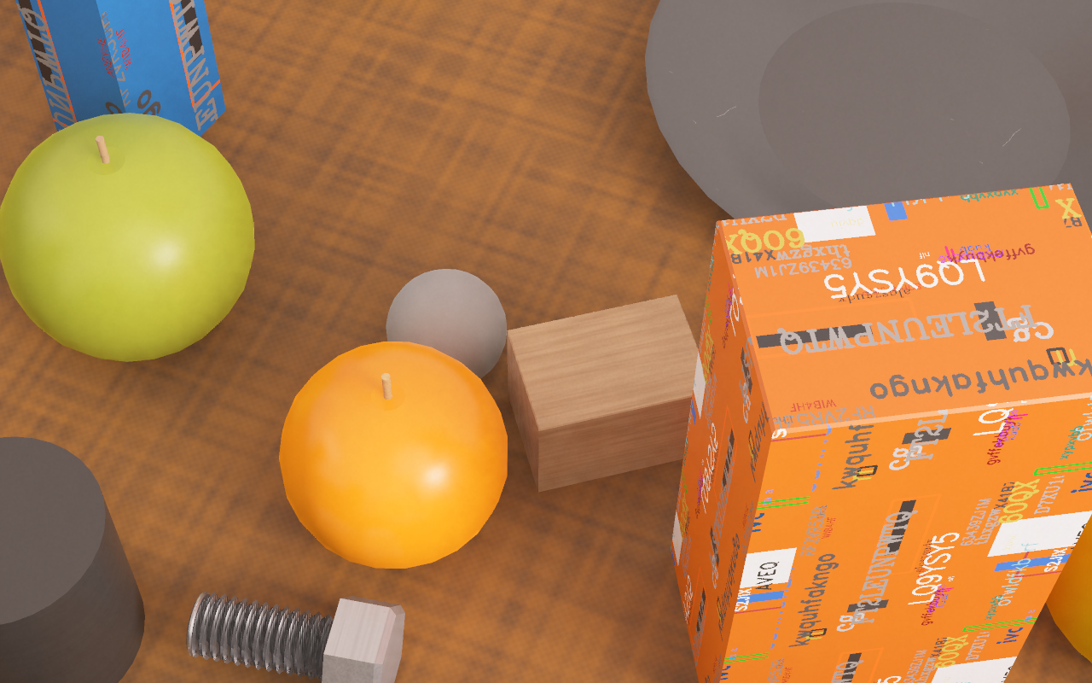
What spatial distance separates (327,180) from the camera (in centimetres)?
64.2

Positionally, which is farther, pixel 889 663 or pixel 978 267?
pixel 889 663

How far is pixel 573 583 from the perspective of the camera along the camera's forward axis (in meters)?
0.55

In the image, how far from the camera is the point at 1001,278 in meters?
0.41

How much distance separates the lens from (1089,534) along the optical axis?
495 mm

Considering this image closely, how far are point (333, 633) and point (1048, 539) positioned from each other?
0.20 m

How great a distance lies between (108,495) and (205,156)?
0.11 metres

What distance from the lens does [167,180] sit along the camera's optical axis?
1.795 ft

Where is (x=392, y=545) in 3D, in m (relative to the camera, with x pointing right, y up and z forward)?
(-0.045, -0.059, 0.512)

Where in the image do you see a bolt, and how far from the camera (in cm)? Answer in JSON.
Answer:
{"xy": [301, 638], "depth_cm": 51.1}

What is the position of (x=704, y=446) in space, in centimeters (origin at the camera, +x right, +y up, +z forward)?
(4.3, -2.8, 47.3)

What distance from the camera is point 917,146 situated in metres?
0.65

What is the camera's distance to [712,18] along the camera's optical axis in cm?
67.1

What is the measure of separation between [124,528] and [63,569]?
79 millimetres

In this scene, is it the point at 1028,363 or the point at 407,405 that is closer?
the point at 1028,363

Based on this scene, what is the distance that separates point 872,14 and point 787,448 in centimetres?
34.2

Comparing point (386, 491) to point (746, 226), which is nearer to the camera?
point (746, 226)

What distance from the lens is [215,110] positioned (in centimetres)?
65.4
